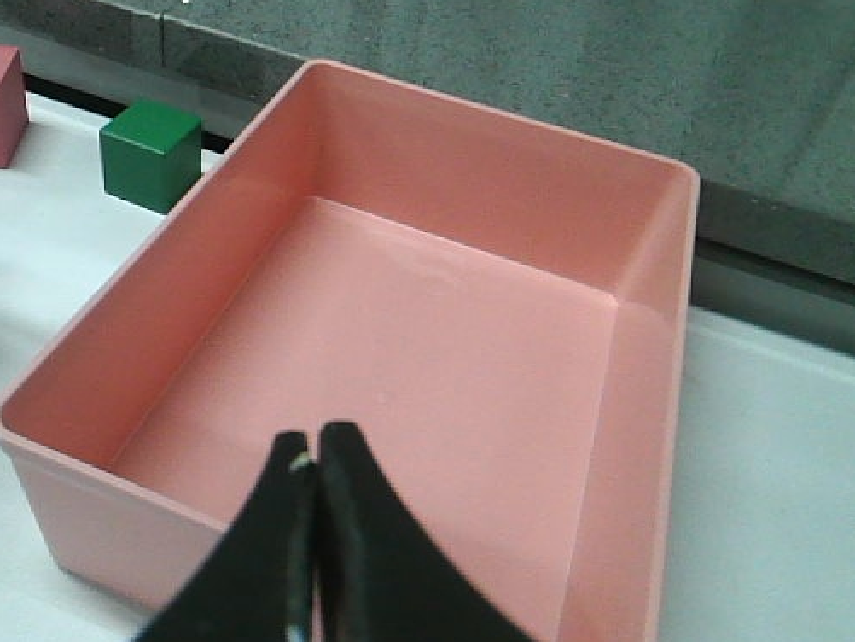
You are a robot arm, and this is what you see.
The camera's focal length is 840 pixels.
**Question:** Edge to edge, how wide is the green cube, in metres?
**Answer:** 0.064 meters wide.

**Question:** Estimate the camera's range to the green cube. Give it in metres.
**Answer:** It's about 0.530 meters away.

